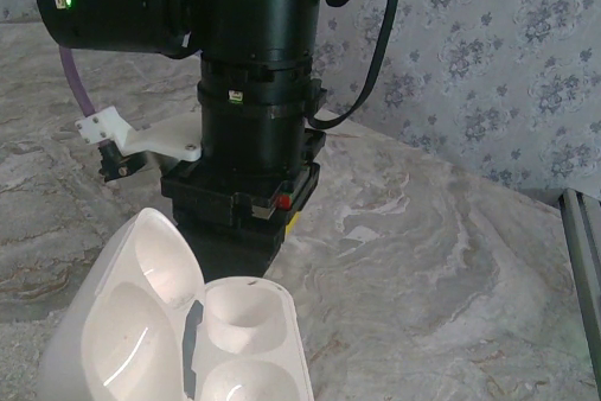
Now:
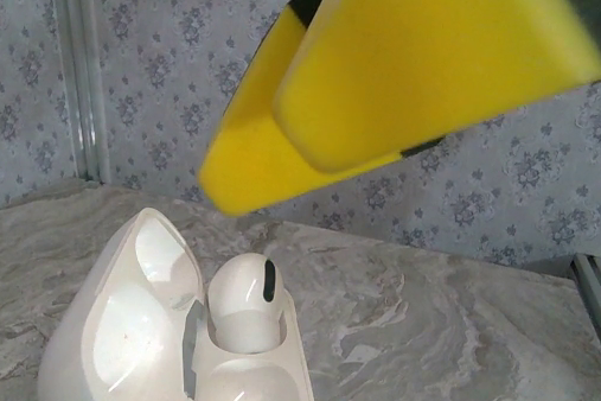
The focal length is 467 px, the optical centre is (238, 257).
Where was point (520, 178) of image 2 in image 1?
[542, 102]
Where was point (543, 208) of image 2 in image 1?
[553, 137]
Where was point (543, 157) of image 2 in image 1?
[572, 84]
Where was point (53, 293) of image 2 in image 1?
[61, 120]
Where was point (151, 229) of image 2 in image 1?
moved
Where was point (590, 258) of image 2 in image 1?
[579, 195]
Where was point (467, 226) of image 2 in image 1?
[475, 141]
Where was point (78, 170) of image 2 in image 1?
hidden
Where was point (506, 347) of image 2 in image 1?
[491, 254]
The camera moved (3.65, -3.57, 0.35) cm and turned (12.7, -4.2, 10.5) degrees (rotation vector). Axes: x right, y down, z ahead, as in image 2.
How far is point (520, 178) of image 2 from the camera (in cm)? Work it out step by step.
Match in image 1: (542, 102)
Lens distortion: small
Corrected for the turn = (542, 102) rotated by (-12.7, 4.2, -10.5) degrees = (548, 151)
Parallax in x = 548 - 520 = 28 px
Pixels from centre = 548 - 238 = 310 px
Depth = (focal length * move right - pixels from centre * move ahead) / parallax = (467 * 3.65 - 310 * 0.35) / 28 = (1704.55 - 108.5) / 28 = 1596.05 / 28 = 57.0 cm
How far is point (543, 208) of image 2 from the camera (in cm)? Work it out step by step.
Match in image 1: (553, 137)
Lens distortion: small
Corrected for the turn = (553, 137) rotated by (-12.7, 4.2, -10.5) degrees = (571, 181)
Parallax in x = 571 - 543 = 28 px
Pixels from centre = 571 - 238 = 333 px
Depth = (focal length * move right - pixels from centre * move ahead) / parallax = (467 * 3.65 - 333 * 0.35) / 28 = (1704.55 - 116.55) / 28 = 1588 / 28 = 56.7 cm
